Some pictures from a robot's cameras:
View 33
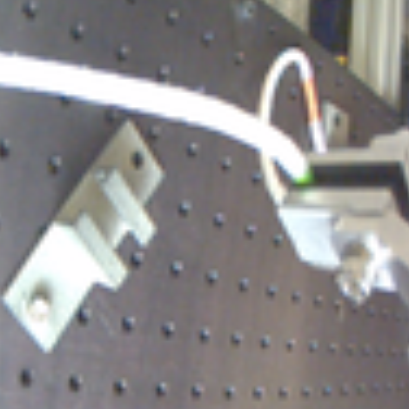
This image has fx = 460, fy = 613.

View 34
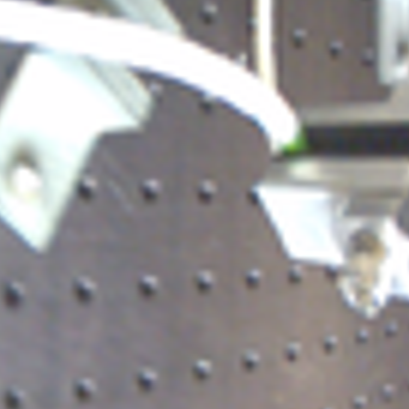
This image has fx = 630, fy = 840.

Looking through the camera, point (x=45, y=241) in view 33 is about 197 mm away.
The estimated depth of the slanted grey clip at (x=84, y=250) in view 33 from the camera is 189 mm.
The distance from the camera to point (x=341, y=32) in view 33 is 516 mm.
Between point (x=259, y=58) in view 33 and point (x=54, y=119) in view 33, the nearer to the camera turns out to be point (x=54, y=119) in view 33.
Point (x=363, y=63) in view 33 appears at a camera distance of 417 mm.
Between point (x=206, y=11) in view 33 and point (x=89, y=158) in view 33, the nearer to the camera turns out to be point (x=89, y=158) in view 33.
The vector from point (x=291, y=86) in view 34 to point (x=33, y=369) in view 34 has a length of 136 mm.
